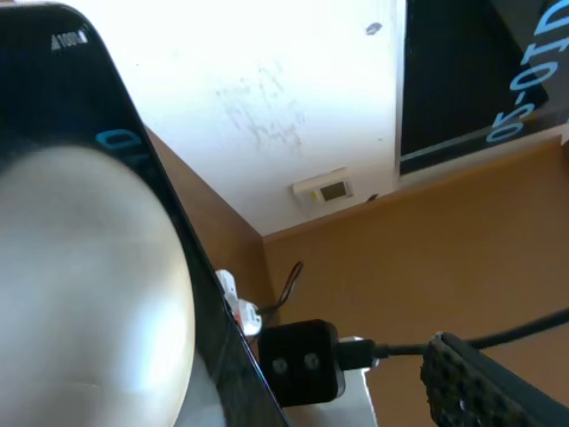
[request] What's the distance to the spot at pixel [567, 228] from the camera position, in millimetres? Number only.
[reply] 848
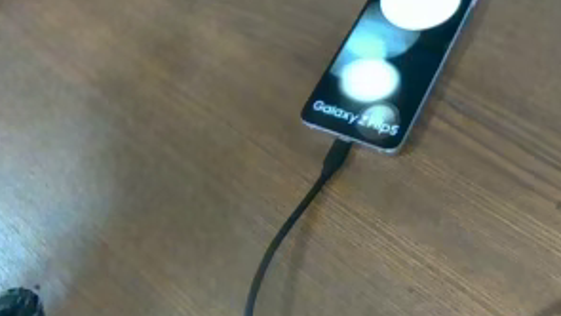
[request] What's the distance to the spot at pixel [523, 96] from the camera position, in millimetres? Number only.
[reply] 363
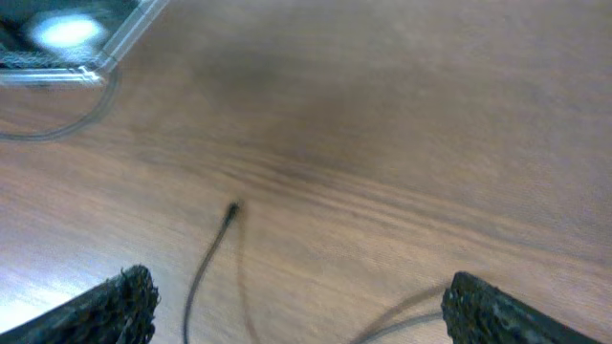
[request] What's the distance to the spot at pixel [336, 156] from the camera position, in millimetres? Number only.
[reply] 314
